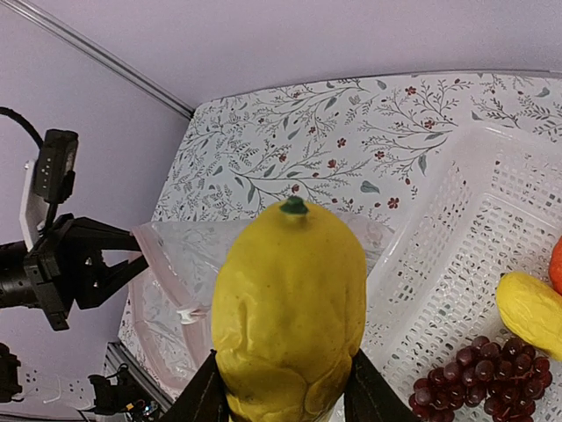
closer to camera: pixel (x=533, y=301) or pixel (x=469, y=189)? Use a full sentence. Comparing pixel (x=533, y=301) and pixel (x=469, y=189), the smaller distance from the camera belongs to pixel (x=533, y=301).
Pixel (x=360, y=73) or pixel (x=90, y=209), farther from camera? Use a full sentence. For pixel (x=360, y=73) versus pixel (x=90, y=209), the deeper object is pixel (x=90, y=209).
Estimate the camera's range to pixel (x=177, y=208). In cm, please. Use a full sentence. From where the picture was taken, pixel (x=177, y=208) is about 69.3 cm away.
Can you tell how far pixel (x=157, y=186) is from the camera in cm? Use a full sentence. The depth of pixel (x=157, y=186) is 81.7 cm.
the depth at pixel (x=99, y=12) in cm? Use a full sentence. The distance between the lens and pixel (x=99, y=12) is 47.4 cm.
